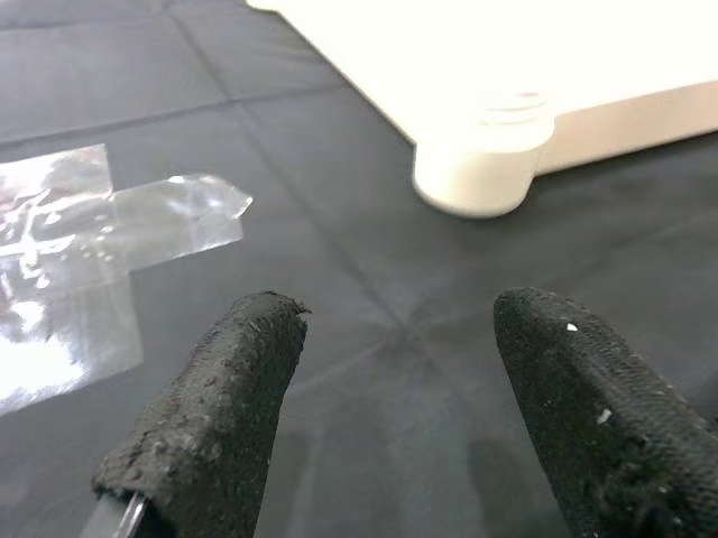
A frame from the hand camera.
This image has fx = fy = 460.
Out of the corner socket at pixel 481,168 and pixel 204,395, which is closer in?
Closer: pixel 204,395

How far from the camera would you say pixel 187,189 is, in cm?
20.9 centimetres.

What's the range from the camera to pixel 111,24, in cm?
Somewhere near 36.6 centimetres.

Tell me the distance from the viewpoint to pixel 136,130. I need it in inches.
Maybe 9.7 inches.

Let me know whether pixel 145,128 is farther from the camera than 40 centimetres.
no

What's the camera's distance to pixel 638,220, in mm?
I'd say 214 millimetres.

